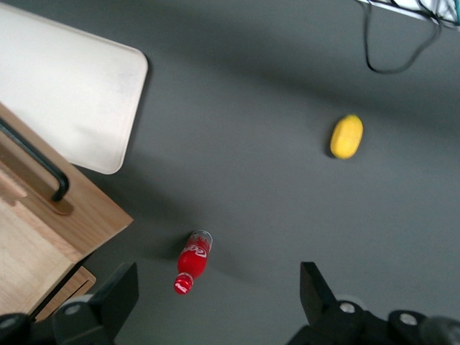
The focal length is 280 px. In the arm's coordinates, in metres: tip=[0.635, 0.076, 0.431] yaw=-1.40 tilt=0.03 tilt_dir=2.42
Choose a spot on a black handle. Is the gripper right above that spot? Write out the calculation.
Black handle: at (23, 143)
Spot straight below the gripper: (234, 167)
Offset right in the image ~ -0.199 m
Offset up in the image ~ 0.070 m
Image right, in the arm's axes = (cos(yaw), sin(yaw)) = (cos(-1.40), sin(-1.40)) = (0.170, -0.985)
Image up, in the arm's axes = (-sin(yaw), cos(yaw)) = (0.985, 0.170)
Move = offset right * image right + offset up * image up = -0.199 * (0.170, -0.985) + 0.070 * (0.985, 0.170) = (0.035, 0.208) m
New position = tip + move = (0.635, 0.076) + (0.035, 0.208) = (0.670, 0.284) m
Distance to move = sqrt(0.035**2 + 0.208**2) = 0.211 m
Lined up (within 0.02 m)? 0.211 >= 0.02, so no
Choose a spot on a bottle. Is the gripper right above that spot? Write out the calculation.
Bottle: at (194, 255)
Spot straight below the gripper: (234, 167)
Offset right in the image ~ -0.074 m
Offset up in the image ~ -0.147 m
Image right, in the arm's axes = (cos(yaw), sin(yaw)) = (cos(-1.40), sin(-1.40)) = (0.170, -0.985)
Image up, in the arm's axes = (-sin(yaw), cos(yaw)) = (0.985, 0.170)
Move = offset right * image right + offset up * image up = -0.074 * (0.170, -0.985) + (-0.147) * (0.985, 0.170) = (-0.157, 0.048) m
New position = tip + move = (0.635, 0.076) + (-0.157, 0.048) = (0.478, 0.124) m
Distance to move = sqrt((-0.157)**2 + 0.048**2) = 0.164 m
Lined up (within 0.02 m)? 0.164 >= 0.02, so no
